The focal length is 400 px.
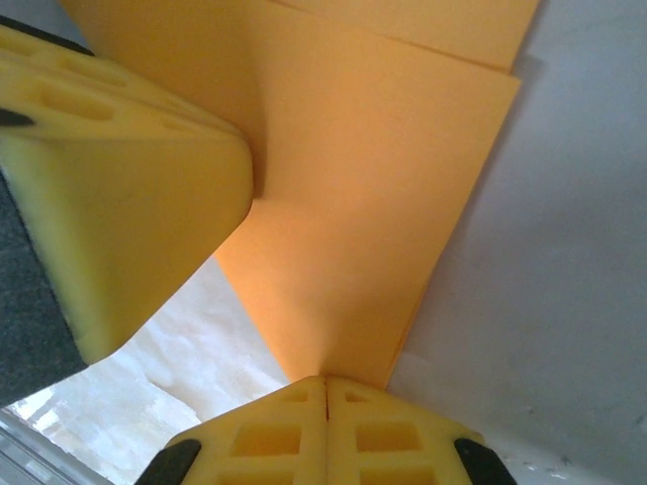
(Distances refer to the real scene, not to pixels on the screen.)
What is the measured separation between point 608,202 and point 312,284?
0.052 m

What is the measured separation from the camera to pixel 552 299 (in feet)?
0.207

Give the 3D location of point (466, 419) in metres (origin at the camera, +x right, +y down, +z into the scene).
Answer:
(0.029, 0.035, 0.079)

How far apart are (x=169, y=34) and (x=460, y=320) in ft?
0.247

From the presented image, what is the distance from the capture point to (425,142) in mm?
62

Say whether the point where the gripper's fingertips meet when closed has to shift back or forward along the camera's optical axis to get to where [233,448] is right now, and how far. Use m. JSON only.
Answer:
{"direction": "back", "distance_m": 0.031}

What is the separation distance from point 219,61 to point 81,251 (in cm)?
4.3

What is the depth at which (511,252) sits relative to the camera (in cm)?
6.3

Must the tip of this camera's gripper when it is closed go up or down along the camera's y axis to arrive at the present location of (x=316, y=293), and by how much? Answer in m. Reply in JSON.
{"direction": "up", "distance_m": 0.026}

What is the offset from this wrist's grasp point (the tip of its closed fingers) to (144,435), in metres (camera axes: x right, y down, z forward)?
(-0.066, 0.034, 0.051)

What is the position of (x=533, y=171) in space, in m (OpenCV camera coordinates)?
(0.030, -0.011, 0.057)

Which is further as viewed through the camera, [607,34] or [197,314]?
[197,314]

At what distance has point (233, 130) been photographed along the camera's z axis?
0.239 feet

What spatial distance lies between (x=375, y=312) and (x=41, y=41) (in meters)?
0.078

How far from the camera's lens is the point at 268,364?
3.89 inches

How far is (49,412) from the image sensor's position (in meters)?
0.177

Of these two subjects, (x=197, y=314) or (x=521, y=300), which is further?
(x=197, y=314)

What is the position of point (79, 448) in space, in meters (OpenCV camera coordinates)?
(-0.110, 0.090, 0.177)

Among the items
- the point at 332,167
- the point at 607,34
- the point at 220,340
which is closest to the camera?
the point at 607,34

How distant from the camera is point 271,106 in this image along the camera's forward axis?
0.070 m

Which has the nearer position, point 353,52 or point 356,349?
point 353,52

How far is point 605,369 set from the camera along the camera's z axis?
0.209 ft

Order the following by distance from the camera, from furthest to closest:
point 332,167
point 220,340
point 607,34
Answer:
point 220,340, point 332,167, point 607,34

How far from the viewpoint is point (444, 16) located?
0.178 ft

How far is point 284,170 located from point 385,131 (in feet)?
0.068

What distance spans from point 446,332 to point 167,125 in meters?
0.060

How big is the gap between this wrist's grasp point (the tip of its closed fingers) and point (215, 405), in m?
0.041
